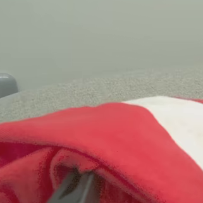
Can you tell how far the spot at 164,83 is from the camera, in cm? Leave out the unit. 29.9
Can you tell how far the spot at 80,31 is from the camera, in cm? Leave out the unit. 56.4
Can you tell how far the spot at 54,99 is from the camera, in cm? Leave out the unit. 28.7
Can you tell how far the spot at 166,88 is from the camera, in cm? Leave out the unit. 28.5
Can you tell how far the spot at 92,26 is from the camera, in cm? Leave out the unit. 56.4
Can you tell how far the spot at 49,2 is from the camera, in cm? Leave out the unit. 52.7
